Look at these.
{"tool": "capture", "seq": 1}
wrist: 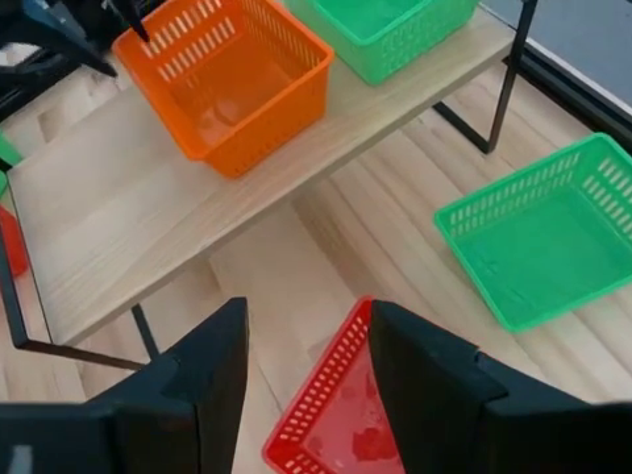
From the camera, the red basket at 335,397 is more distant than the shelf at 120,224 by 2.1 inches.
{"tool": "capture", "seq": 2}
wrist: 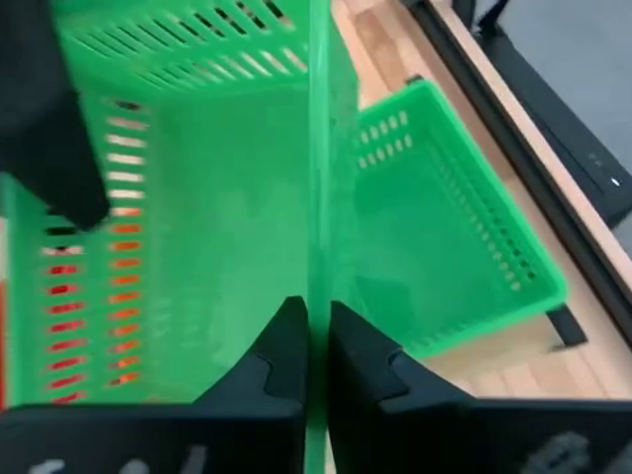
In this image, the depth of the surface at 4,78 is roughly 4.0 inches.
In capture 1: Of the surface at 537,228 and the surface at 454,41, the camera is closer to the surface at 454,41.
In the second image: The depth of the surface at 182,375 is 7.1 inches.
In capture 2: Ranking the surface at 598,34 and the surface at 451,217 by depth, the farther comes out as the surface at 598,34.
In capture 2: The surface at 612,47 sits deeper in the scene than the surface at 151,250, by 45.2 inches.
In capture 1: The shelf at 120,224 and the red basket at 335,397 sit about 9.3 inches from each other.
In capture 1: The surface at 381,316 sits 3.9 inches from the camera.
